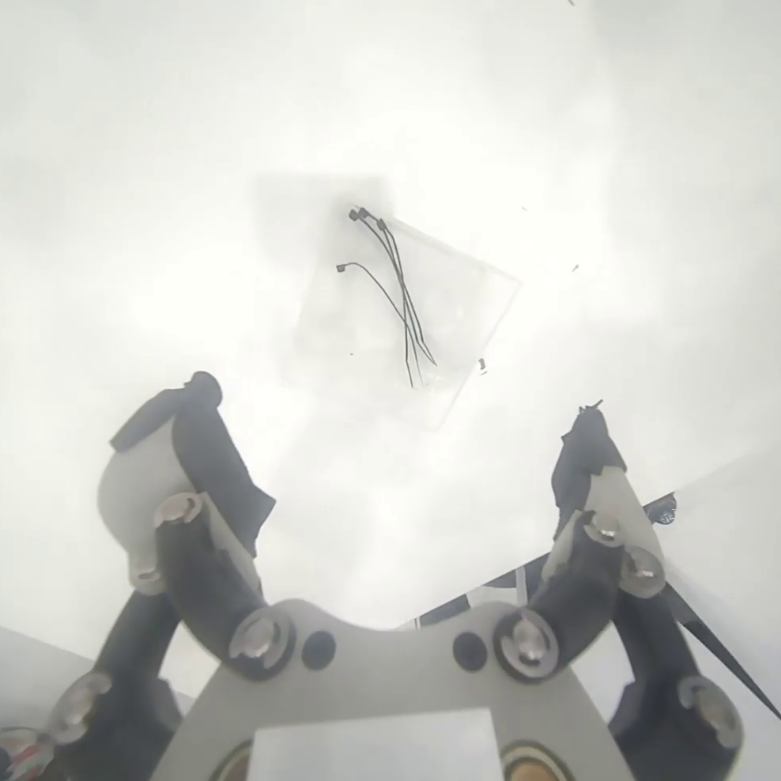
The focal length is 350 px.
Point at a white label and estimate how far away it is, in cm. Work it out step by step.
Pixel: (431, 767)
Edge pixels: (250, 764), (500, 764)
Size in pixels = 500 - 250 = 250 px
True size: about 3.3 cm
Distance from the camera = focal length * true size / size in pixels = 350 * 3.3 / 250 = 4.6 cm
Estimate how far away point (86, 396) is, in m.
0.22
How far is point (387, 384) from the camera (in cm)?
23.4
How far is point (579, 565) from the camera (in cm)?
7.4
